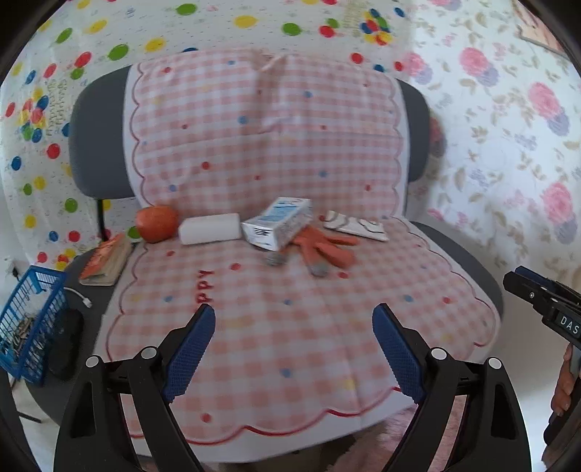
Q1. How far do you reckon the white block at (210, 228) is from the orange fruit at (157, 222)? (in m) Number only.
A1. 0.103

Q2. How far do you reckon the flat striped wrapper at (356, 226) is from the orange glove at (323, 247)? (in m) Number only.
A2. 0.131

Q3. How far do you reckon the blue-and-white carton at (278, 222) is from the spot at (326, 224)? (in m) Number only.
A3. 0.130

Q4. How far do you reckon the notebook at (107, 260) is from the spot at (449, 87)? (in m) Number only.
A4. 0.965

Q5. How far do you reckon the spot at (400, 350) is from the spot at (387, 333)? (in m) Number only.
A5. 0.014

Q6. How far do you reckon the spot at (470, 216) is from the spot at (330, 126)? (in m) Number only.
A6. 0.516

